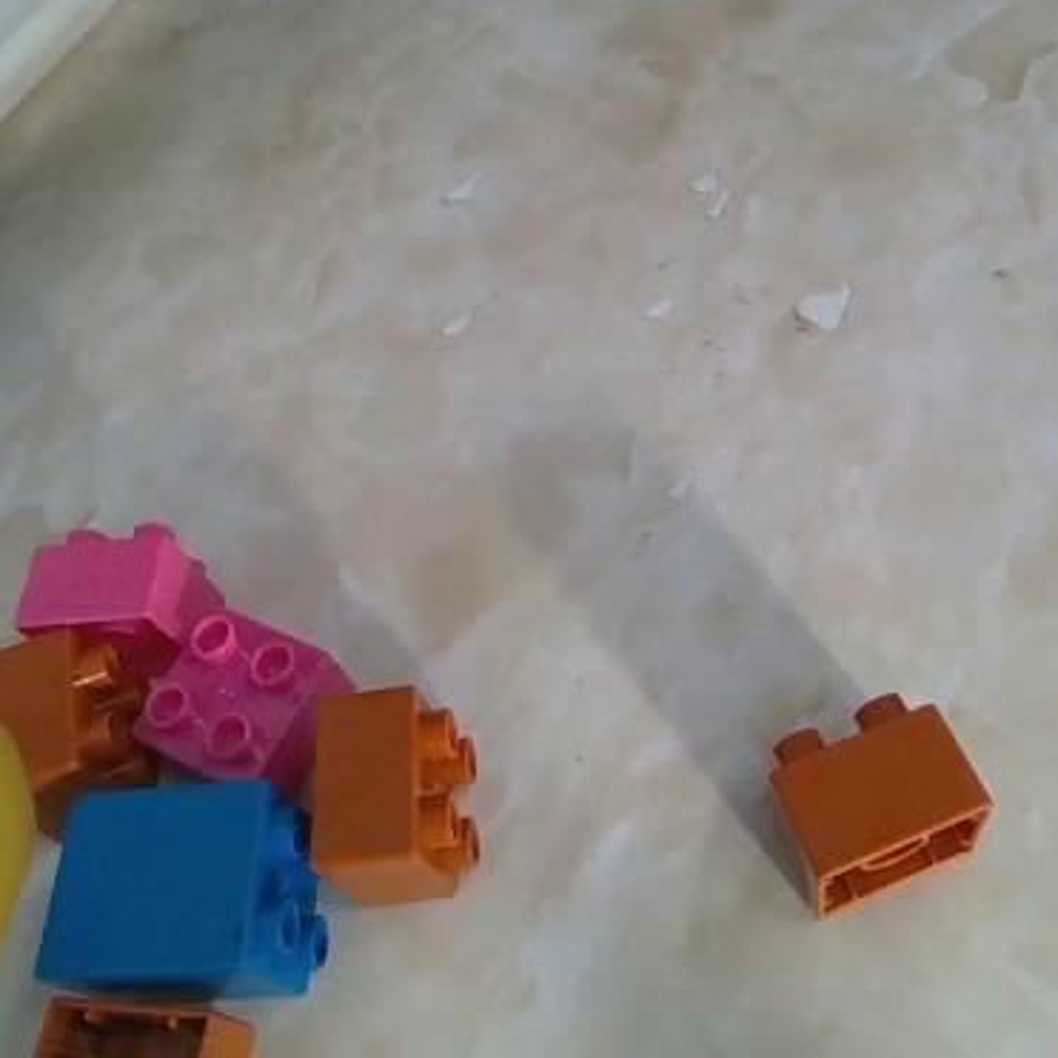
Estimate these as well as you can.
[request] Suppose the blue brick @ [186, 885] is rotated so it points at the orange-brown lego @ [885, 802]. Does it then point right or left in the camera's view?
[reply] Right
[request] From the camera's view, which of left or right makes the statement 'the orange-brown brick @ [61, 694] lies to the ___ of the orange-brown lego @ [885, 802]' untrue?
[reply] Right
